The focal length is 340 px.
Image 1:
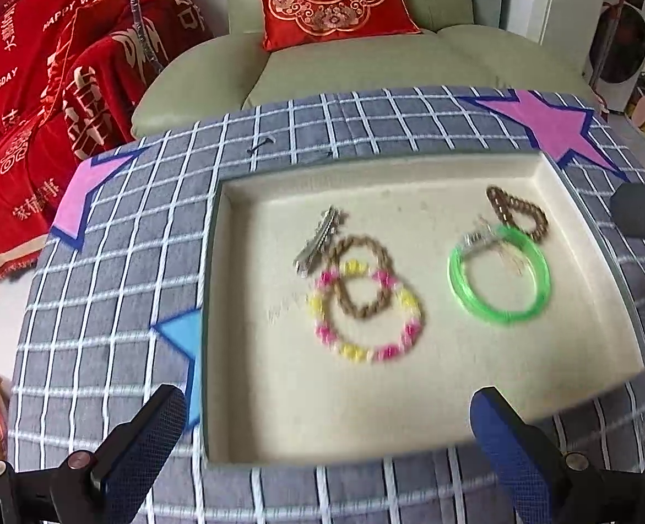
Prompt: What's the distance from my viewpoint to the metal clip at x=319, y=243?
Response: ~24.2 centimetres.

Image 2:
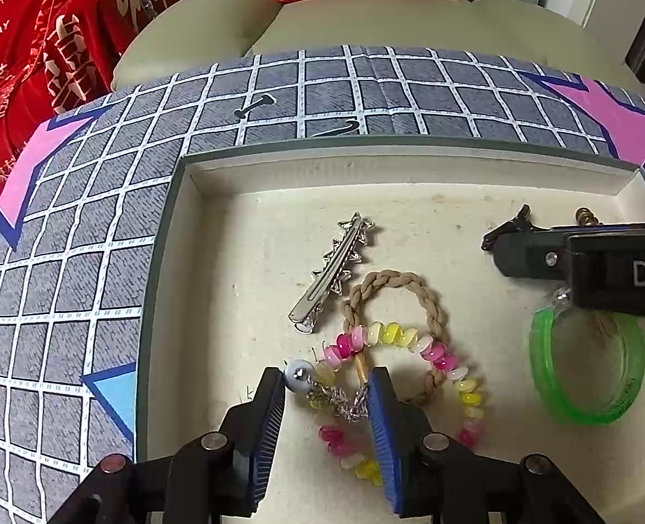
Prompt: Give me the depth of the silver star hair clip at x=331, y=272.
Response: ~14.7 centimetres.

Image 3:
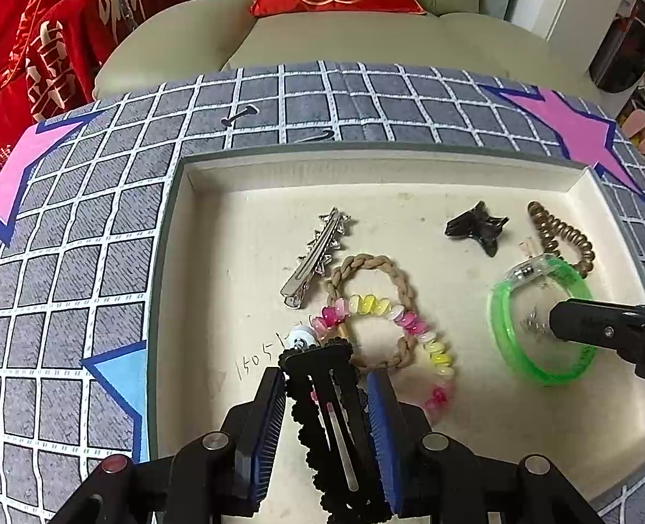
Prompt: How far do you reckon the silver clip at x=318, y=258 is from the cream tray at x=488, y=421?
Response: ~11.9 centimetres.

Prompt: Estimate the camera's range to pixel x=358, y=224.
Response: ~19.2 centimetres.

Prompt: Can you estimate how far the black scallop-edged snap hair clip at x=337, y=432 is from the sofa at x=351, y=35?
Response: ~65.2 centimetres.

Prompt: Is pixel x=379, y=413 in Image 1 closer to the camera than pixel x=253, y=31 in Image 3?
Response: Yes.

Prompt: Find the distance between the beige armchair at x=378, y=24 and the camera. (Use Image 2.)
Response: ~47.6 centimetres.

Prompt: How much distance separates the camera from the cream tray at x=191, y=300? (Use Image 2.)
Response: ~14.9 centimetres.

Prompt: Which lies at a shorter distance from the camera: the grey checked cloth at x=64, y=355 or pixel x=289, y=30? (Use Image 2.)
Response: The grey checked cloth at x=64, y=355.

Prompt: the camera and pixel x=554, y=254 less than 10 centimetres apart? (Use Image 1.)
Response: No.

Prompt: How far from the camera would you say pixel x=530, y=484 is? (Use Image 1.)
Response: ~5.7 centimetres.

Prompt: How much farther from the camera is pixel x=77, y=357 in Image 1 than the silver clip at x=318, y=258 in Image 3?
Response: 4.9 centimetres.

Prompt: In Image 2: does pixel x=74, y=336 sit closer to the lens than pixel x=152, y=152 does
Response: Yes.

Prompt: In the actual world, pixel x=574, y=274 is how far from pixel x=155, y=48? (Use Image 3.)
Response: ~63.6 centimetres.

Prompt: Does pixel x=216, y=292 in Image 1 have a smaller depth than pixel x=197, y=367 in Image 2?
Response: No.

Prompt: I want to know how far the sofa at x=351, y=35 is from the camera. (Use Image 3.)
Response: ~53.7 centimetres.

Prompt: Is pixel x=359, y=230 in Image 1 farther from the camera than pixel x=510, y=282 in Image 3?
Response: Yes.

